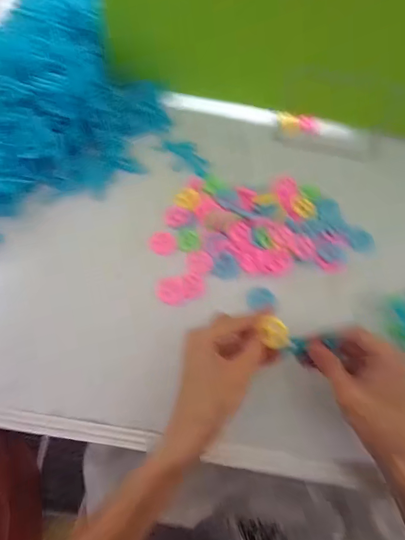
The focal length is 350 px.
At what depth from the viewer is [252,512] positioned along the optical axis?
453 millimetres

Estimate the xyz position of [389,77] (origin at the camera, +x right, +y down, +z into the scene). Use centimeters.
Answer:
(31.9, -33.7, 61.7)

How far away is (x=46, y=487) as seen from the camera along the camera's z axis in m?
0.821

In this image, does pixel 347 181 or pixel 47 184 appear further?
pixel 347 181

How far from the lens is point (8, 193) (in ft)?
1.309

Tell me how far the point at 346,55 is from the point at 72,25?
1.683 ft

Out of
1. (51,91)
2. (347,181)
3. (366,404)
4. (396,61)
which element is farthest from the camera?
(396,61)

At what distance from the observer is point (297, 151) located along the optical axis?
0.491 metres

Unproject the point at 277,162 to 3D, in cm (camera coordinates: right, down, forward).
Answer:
(10.1, -15.0, 48.1)

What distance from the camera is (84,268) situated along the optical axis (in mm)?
468

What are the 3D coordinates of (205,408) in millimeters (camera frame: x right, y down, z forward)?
(1, 115, 309)

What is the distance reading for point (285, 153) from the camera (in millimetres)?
489

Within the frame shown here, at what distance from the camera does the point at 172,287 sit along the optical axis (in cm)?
40.3

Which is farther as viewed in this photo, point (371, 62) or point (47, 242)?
point (371, 62)

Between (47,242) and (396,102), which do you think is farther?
(396,102)

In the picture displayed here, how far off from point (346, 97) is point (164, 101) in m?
0.398

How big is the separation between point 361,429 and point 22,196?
43.0 centimetres

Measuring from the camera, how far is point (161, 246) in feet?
1.413

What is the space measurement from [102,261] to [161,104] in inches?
9.64

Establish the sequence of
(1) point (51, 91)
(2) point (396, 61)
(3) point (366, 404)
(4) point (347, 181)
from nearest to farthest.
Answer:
1. (3) point (366, 404)
2. (1) point (51, 91)
3. (4) point (347, 181)
4. (2) point (396, 61)

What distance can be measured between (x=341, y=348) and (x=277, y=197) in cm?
20.5

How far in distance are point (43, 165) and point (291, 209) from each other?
32.0cm

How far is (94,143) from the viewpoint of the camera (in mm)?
445
